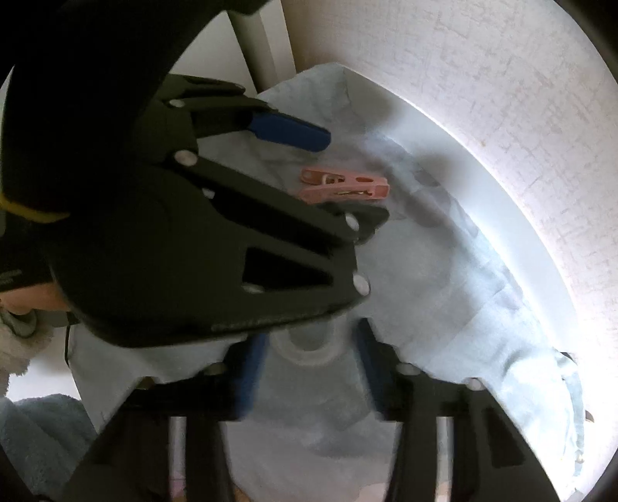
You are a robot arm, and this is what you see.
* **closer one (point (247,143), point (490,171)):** point (490,171)
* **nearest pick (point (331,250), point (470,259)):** point (331,250)
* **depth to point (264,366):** 12.2 cm
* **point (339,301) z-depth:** 7.3 cm
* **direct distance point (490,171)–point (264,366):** 17.8 cm
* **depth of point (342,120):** 15.6 cm
